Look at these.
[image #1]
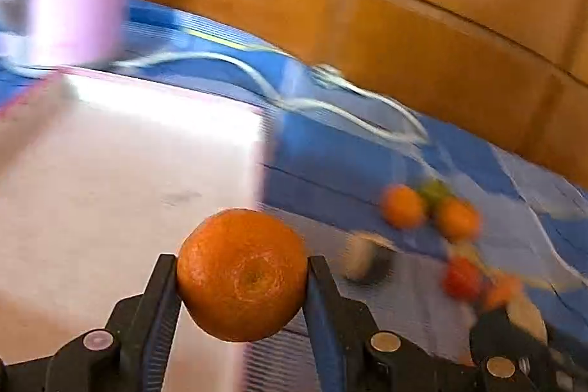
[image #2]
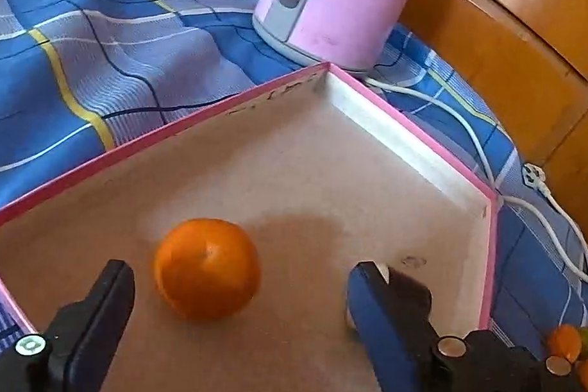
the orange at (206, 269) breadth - 41 mm
